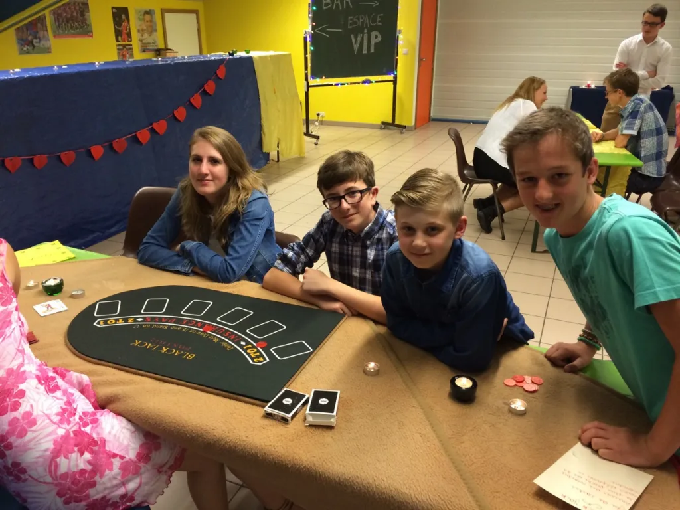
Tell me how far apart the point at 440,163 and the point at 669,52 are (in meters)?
2.83

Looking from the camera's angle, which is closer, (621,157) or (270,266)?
(270,266)

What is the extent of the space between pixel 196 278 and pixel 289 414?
89 cm

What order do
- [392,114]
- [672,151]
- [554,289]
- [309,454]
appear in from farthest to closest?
1. [392,114]
2. [672,151]
3. [554,289]
4. [309,454]

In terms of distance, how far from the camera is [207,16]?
9.45 meters

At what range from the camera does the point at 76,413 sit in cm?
122

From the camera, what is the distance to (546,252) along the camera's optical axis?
159 inches

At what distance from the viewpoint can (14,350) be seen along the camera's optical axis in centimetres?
116

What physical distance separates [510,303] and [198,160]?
133cm

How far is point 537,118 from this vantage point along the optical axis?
1090mm

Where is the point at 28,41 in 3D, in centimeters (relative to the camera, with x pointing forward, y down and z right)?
(652, -269, -392)

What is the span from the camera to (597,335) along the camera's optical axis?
4.18 feet

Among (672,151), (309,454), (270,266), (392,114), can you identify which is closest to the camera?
(309,454)

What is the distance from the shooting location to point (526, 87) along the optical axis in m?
4.39

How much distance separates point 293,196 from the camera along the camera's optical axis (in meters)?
5.37

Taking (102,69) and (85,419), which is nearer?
(85,419)

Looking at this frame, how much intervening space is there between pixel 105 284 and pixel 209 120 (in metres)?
3.82

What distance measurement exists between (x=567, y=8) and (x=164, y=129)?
6.81 meters

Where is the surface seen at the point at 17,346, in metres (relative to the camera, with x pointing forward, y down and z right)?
(1.17, 0.21, -0.73)

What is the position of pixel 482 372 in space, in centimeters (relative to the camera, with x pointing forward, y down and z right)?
(131, 30, 36)

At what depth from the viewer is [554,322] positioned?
2994mm

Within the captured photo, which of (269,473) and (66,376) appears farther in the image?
(66,376)

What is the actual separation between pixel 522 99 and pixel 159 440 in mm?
4081
